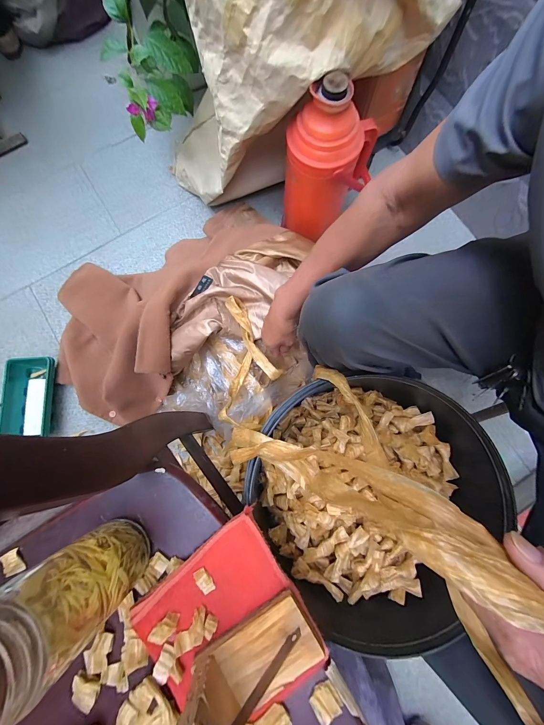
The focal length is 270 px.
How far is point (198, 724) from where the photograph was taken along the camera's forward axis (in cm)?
20.1

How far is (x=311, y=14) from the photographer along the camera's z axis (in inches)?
16.66

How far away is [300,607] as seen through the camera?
0.875ft

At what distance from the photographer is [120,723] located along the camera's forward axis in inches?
10.18

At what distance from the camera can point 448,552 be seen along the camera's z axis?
0.489ft

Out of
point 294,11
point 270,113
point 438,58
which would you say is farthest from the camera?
point 438,58

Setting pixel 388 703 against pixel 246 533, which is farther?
pixel 388 703

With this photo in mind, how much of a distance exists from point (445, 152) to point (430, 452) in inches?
14.99

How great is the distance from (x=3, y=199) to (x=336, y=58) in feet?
3.416

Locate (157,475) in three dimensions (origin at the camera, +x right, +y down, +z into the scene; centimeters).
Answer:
(-12.7, 12.6, 30.6)

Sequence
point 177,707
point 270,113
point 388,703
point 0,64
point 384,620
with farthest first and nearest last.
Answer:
point 0,64, point 388,703, point 270,113, point 384,620, point 177,707

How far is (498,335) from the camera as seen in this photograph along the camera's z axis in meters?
0.332

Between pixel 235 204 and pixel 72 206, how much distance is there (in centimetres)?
52.9

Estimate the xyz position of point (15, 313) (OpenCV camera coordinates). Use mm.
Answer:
(-752, -145, 803)

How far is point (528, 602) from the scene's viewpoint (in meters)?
0.135

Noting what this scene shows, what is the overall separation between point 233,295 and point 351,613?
576mm

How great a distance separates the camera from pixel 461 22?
58.5cm

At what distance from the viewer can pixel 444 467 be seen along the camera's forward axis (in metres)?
0.427

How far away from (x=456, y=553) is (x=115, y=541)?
0.277 m

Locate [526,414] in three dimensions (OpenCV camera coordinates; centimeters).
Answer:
(33.3, 6.8, 35.8)

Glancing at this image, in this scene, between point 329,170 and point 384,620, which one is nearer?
point 384,620

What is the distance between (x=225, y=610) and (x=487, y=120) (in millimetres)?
499
